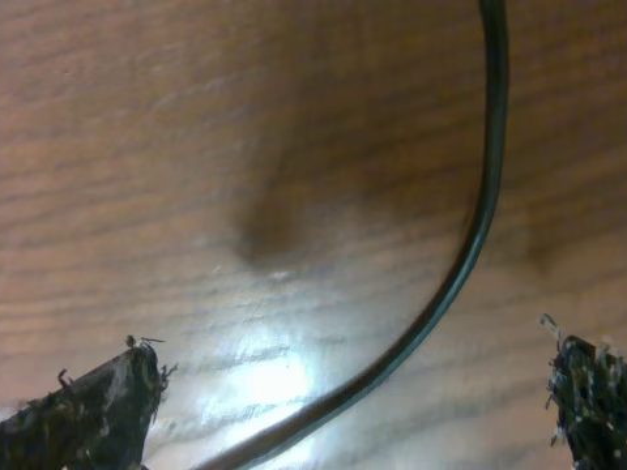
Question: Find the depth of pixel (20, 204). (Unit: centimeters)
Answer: 14.4 centimeters

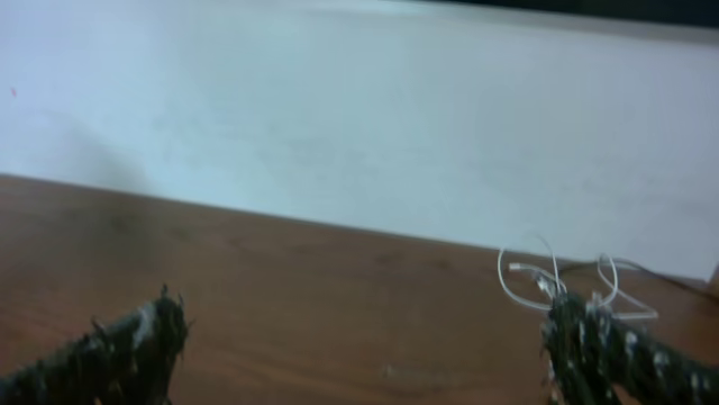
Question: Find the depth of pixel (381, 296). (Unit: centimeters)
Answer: 49.3 centimeters

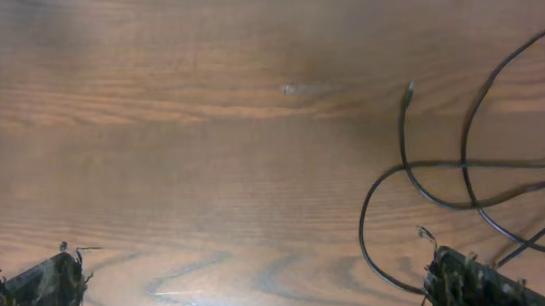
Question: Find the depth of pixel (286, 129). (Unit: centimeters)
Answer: 47.5 centimeters

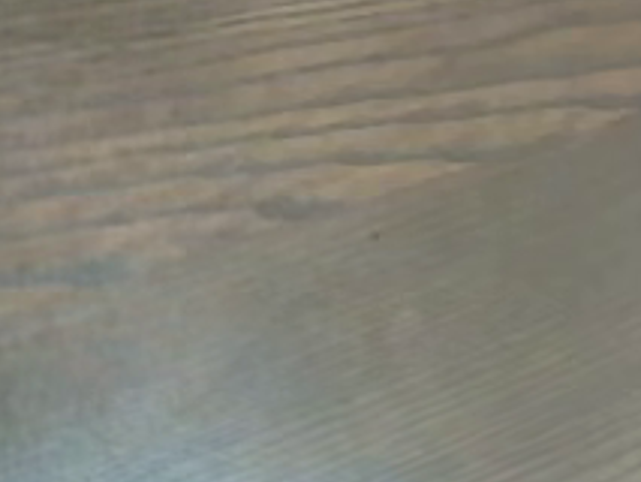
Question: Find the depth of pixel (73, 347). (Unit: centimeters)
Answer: 38.2 centimeters

